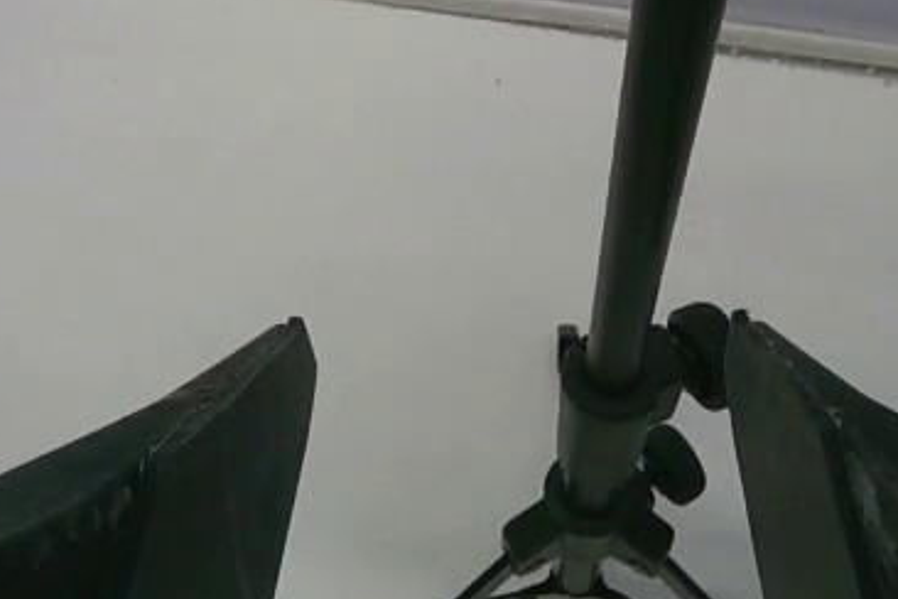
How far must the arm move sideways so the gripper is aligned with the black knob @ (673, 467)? Close to 1.5 inches to the right.
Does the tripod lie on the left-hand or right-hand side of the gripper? The answer is right.
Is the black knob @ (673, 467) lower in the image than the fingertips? Yes.
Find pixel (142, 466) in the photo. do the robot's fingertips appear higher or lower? The robot's fingertips are higher in the photo.
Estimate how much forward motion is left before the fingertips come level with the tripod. 0.6 inches forward.
